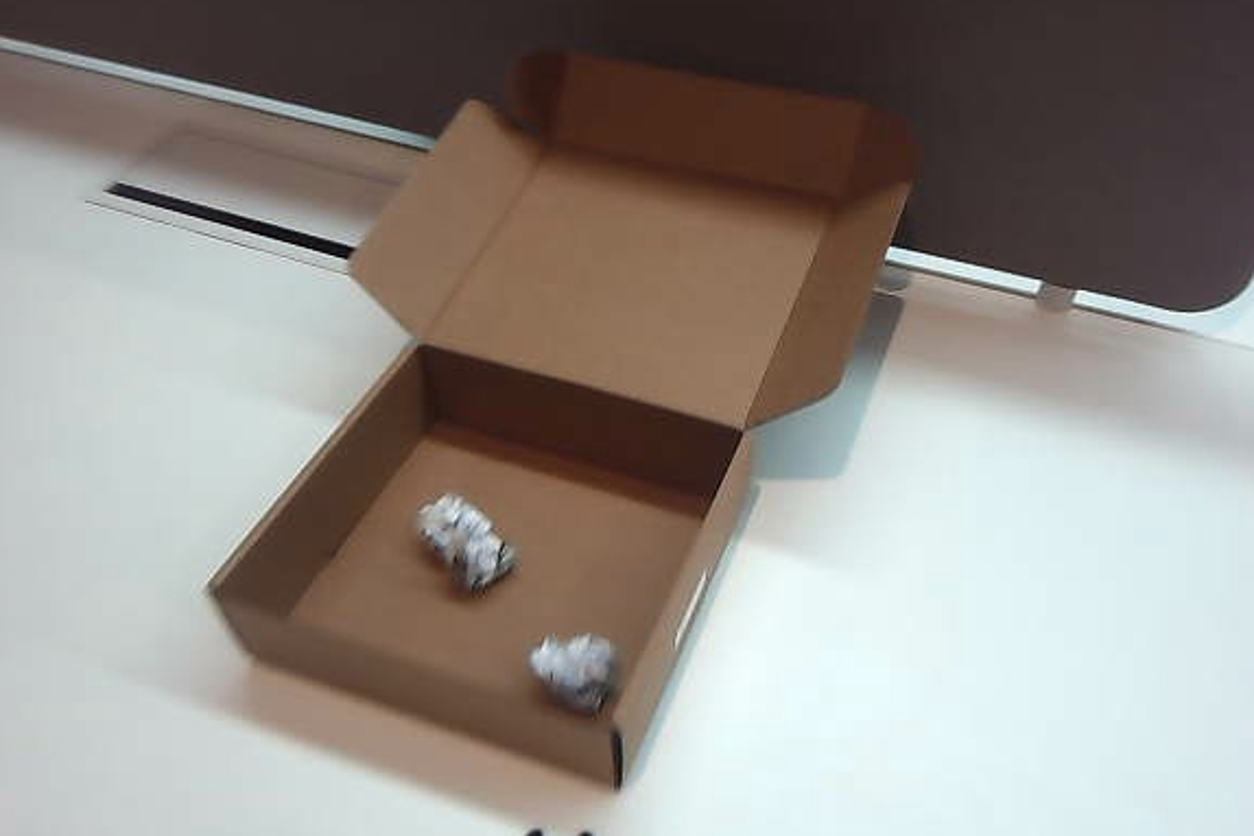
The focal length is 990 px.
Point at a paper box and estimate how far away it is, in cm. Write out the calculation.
Location: (628, 269)
Edges: (384, 305), (747, 462)
Size in pixels = √((747 - 384)² + (462 - 305)²) = 395 px
Actual size ≈ 22.5 cm
Depth = focal length × actual size / size in pixels = 990 × 22.5 / 395 = 56.4 cm
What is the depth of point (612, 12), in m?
0.622
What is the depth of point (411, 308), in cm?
56.7
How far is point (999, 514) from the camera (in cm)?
55.6
